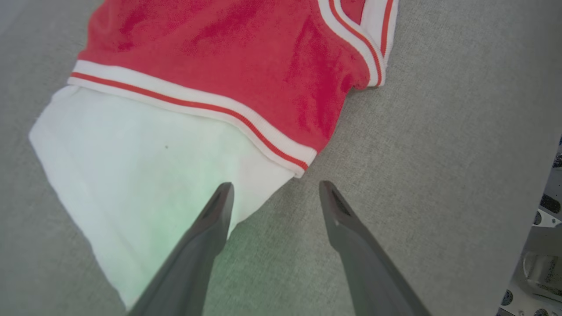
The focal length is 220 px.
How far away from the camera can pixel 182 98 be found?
0.130 m

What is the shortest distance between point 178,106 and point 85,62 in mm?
68

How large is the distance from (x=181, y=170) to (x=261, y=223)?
58mm

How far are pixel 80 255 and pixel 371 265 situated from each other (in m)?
0.175

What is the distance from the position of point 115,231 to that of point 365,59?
0.188 m

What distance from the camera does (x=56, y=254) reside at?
5.36 inches

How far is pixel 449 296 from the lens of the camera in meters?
0.135

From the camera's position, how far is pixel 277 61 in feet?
0.450

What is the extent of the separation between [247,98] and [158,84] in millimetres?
55

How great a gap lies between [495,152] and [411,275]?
0.104 meters

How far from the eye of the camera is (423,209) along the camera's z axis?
140 mm

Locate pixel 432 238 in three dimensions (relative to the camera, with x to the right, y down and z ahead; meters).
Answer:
(0.099, 0.056, 0.138)

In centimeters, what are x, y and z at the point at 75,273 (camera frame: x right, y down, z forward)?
(-13.2, 7.8, 13.3)

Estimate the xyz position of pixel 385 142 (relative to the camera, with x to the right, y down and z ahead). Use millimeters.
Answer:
(70, -6, 144)

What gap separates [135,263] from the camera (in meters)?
0.126

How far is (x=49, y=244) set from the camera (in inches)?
5.43

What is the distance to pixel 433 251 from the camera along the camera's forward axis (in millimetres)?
137

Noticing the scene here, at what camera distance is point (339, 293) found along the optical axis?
13.2 centimetres
